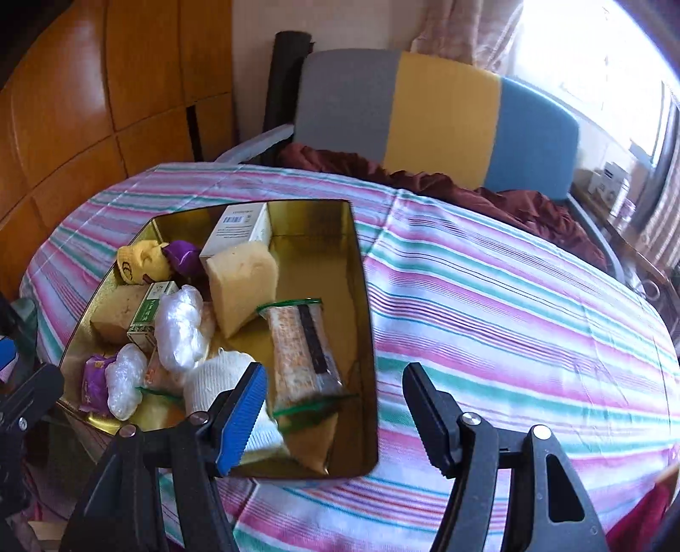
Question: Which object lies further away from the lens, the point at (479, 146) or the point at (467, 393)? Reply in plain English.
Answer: Of the point at (479, 146) and the point at (467, 393), the more distant from the viewpoint is the point at (479, 146).

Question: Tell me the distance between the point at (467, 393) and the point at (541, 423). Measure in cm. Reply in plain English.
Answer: The distance from the point at (467, 393) to the point at (541, 423) is 9.3 cm.

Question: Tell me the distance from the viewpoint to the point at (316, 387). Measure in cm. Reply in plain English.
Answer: In camera coordinates, the point at (316, 387) has a depth of 16.7 cm.

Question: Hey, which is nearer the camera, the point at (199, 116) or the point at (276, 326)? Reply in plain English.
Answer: Weighing the point at (199, 116) against the point at (276, 326) for camera distance, the nearer is the point at (276, 326).

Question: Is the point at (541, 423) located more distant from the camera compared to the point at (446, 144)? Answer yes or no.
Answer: no

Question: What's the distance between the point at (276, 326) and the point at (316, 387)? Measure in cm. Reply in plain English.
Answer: Measured in 3D, the distance from the point at (276, 326) to the point at (316, 387) is 6.1 cm.

